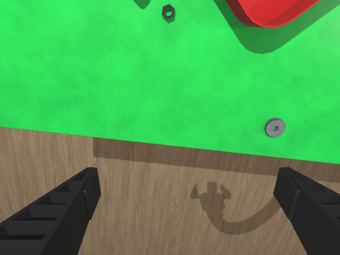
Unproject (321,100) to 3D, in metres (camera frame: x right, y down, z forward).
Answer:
(0.287, -0.052, 0.440)

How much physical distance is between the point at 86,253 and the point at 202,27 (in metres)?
1.808

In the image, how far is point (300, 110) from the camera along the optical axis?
0.449 meters

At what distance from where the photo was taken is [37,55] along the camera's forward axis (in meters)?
0.409

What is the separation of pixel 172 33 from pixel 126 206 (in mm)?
1325

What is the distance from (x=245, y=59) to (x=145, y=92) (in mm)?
188

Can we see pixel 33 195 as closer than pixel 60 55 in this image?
No

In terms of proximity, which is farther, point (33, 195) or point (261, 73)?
point (33, 195)

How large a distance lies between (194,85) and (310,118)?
0.779ft

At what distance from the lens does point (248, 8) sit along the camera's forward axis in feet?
1.228

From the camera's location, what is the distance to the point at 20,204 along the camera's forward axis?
4.916ft

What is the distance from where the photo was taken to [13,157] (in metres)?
1.350

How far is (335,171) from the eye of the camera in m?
1.376

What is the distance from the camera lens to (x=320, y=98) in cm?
43.9

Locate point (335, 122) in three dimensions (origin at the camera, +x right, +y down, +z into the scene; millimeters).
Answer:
(326, -9, 459)

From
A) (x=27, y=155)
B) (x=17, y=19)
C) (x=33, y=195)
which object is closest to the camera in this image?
(x=17, y=19)

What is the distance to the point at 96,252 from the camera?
1.681 m
